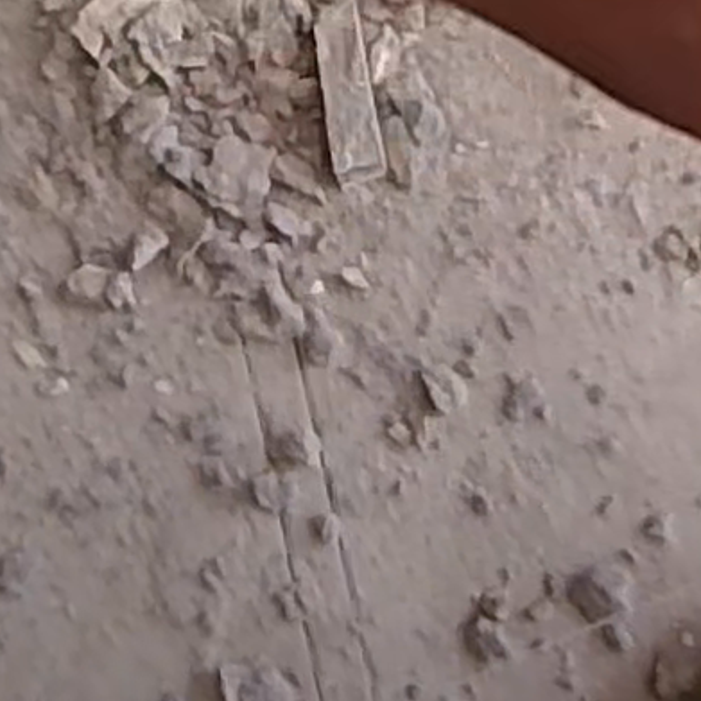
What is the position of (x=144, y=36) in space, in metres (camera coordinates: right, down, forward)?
(-0.108, -0.164, 0.653)

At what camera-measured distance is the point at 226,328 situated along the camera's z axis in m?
0.658

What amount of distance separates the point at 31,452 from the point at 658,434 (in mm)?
326

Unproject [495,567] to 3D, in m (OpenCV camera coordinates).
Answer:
(0.075, 0.112, 0.653)

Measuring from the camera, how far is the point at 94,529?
2.146ft

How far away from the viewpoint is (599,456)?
0.649 metres

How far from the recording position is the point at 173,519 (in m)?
0.653

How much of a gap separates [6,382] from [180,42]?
0.664 feet

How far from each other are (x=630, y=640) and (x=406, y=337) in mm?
190

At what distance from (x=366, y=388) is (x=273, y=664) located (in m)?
0.152

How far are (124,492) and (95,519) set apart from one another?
0.068 ft

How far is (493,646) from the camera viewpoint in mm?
649

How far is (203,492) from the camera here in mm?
652

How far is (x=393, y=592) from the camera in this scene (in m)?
0.653

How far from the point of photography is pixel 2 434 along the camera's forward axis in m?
0.658

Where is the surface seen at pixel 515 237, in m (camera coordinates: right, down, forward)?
(0.084, -0.057, 0.649)

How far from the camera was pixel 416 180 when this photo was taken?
652 mm

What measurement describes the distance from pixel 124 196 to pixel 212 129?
0.058 metres
